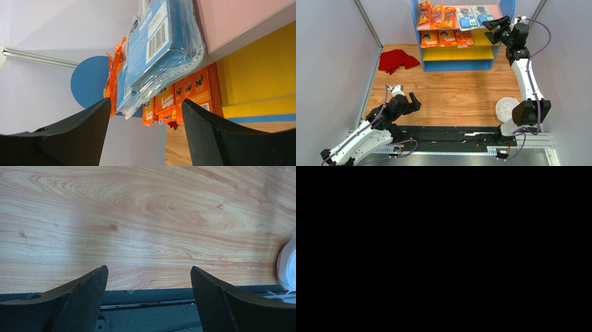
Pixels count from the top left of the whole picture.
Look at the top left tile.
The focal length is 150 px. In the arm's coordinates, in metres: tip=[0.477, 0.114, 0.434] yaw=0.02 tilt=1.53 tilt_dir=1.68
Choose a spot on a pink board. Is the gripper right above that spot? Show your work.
Pink board: at (243, 24)
Where the gripper would land: (249, 118)
Offset right in the image ~ 0.099 m, ignoring height (the point only appears left of the landing spot because of the viewpoint)
Offset up in the image ~ -0.001 m
Image right, in the arm's axes = (cos(yaw), sin(yaw)) = (cos(0.02), sin(0.02)) = (1.000, 0.020)
Image up, in the arm's axes = (-sin(yaw), cos(yaw)) = (-0.020, 1.000)
Move = offset right * image right + offset up * image up = 0.099 * (1.000, 0.020) + (-0.001) * (-0.020, 1.000) = (0.099, 0.001) m
Goal = tip + move = (0.477, 0.114) + (0.099, 0.001) = (0.576, 0.115) m
Length of the move = sqrt(0.099**2 + 0.001**2) = 0.099 m
Lined up (within 0.02 m)? 0.099 >= 0.02, so no
